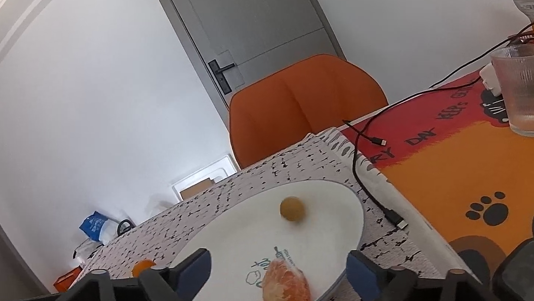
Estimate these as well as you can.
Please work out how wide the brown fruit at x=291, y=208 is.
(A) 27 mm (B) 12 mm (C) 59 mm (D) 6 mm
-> (A)
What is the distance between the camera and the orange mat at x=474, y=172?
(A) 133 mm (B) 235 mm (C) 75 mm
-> (B)
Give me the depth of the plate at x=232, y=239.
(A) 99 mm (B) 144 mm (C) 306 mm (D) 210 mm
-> (C)
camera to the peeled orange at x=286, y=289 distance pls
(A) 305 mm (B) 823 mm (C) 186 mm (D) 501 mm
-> (C)
